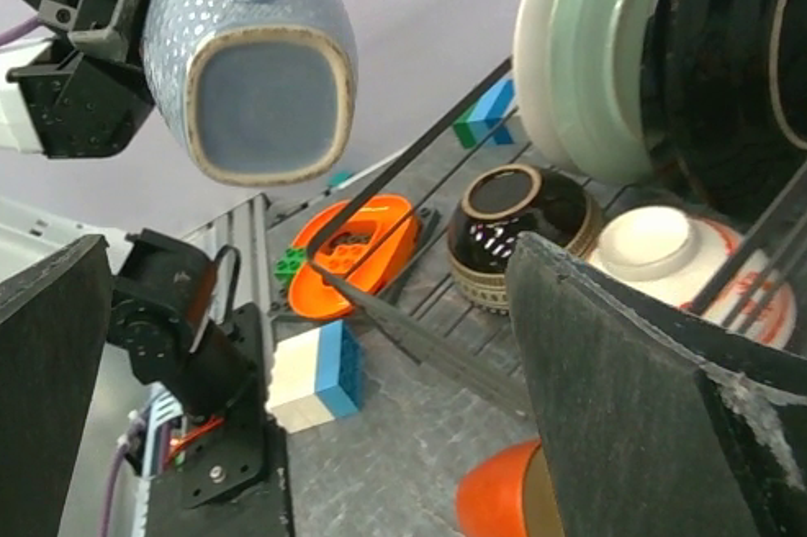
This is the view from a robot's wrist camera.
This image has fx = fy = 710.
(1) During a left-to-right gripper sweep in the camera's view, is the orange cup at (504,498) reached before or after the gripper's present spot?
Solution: After
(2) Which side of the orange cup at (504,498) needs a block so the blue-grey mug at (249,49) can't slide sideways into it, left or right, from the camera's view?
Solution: Left
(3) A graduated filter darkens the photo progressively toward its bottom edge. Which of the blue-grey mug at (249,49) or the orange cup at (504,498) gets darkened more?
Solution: The orange cup
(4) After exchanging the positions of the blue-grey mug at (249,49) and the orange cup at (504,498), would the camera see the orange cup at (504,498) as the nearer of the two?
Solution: Yes
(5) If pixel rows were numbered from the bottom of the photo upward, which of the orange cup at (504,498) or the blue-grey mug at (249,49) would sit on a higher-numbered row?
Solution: The blue-grey mug
